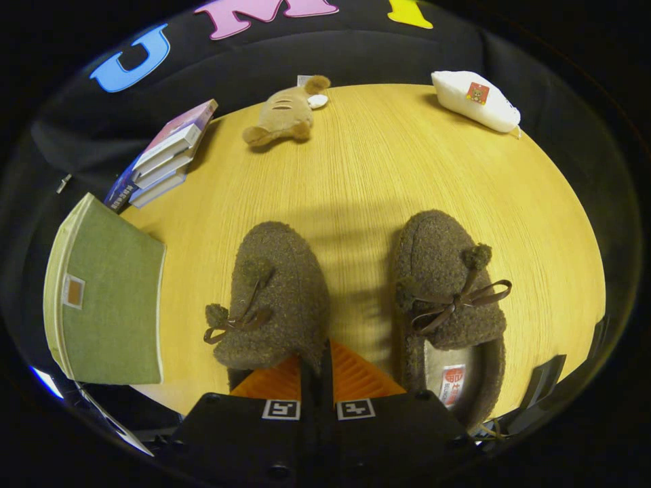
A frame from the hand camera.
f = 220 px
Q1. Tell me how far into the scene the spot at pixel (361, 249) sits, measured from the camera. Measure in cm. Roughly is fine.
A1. 24 centimeters

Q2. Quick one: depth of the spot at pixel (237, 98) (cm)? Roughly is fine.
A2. 51 centimeters

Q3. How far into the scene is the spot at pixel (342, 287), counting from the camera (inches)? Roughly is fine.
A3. 9 inches

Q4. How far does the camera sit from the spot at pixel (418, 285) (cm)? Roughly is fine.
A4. 14 centimeters

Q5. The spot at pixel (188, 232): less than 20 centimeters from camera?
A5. no

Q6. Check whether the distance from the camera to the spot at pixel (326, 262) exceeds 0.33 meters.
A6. no

